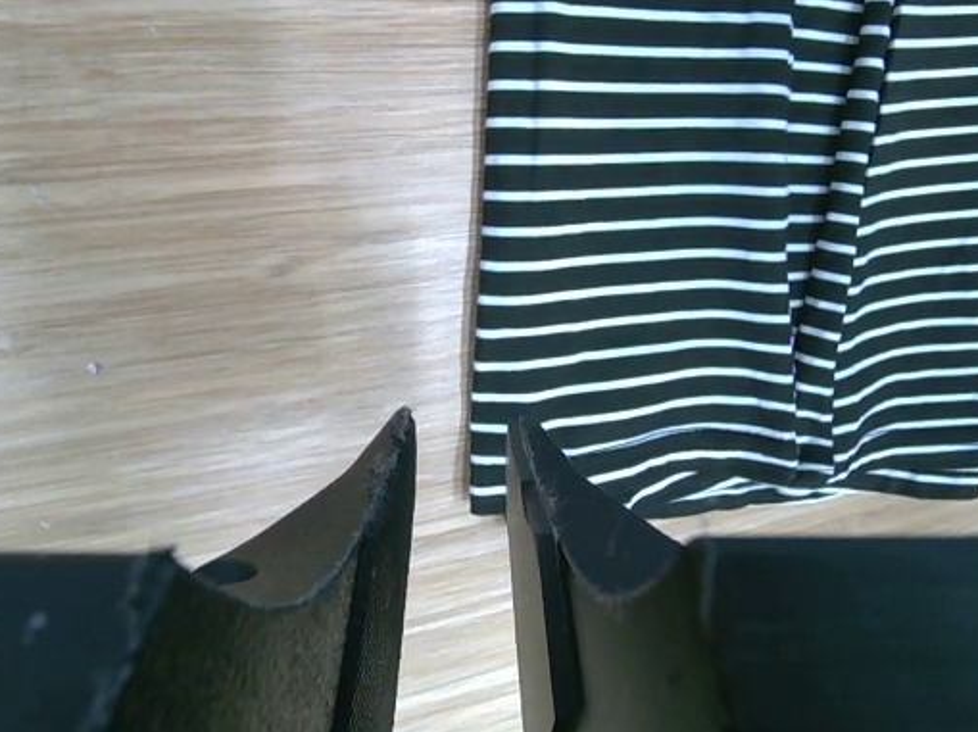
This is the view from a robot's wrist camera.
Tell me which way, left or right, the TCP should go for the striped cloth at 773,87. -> Hmm, right.
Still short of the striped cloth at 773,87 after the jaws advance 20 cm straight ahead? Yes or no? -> No
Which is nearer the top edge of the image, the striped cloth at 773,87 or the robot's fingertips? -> The striped cloth at 773,87 is nearer the top of the image than the robot's fingertips.
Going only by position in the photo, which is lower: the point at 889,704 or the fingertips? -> In the photo, the point at 889,704 appears lower than the fingertips.
